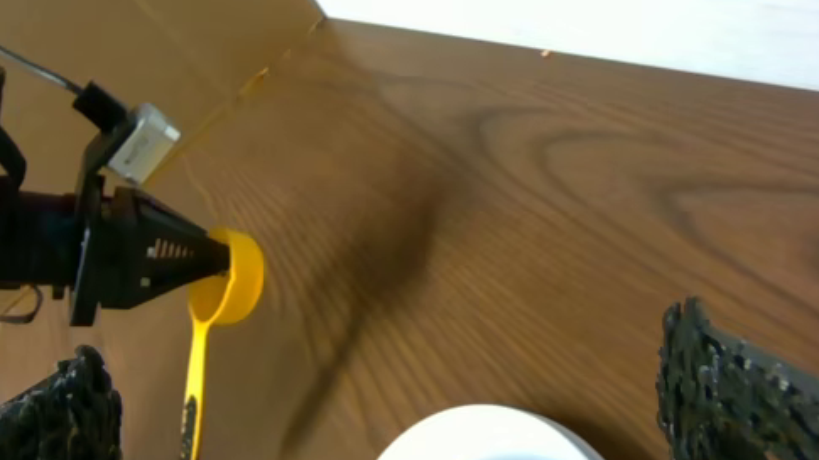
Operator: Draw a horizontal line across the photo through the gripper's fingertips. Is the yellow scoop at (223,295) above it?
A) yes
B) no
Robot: A)
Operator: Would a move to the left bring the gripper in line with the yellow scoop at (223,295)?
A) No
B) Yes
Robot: B)
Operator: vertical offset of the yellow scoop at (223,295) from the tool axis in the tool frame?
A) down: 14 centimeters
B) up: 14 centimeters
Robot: A)
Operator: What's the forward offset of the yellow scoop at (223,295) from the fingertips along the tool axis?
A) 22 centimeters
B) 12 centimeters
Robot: A)
